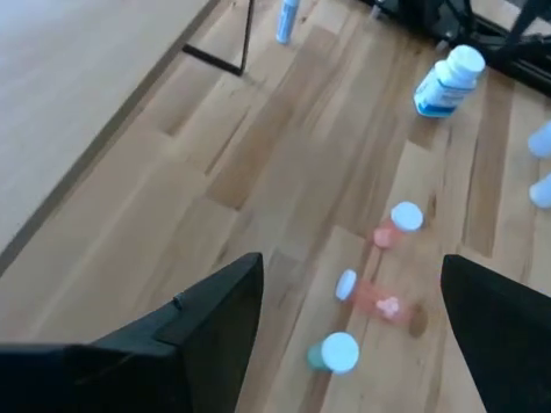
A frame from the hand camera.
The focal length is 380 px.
Measured sideways from the fingers, the position of the pink bottle at (405, 222) is 5.8 centimeters right.
Seen from the wrist camera, the white bottle at (448, 84) sits off the gripper axis vertically, at 4.3 centimeters up.
The arm's lateral step to align the jaws with the white bottle at (448, 84) is 12.6 centimeters right.
